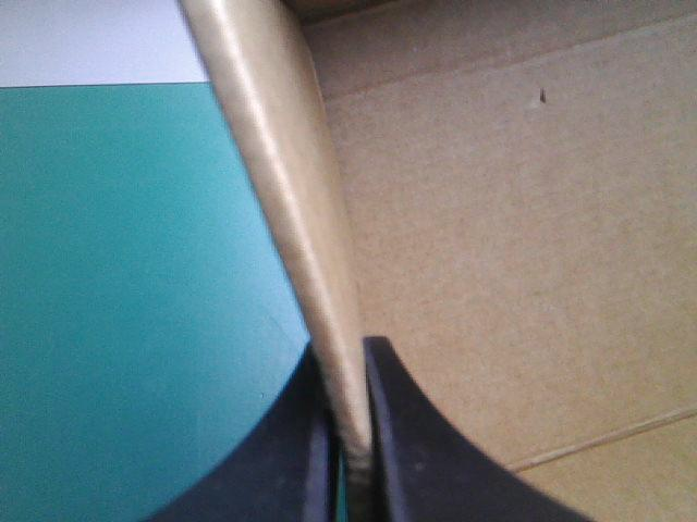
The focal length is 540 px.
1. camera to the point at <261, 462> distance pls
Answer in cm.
Approx. 7.2 centimetres
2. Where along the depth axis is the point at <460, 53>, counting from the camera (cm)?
Approx. 19.4 centimetres
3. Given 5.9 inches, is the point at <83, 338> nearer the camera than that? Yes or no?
No
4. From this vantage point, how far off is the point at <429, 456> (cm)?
Approx. 7.2 centimetres
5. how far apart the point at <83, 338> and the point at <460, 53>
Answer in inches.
Approx. 12.4 inches
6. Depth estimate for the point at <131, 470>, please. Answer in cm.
Approx. 33.2 centimetres
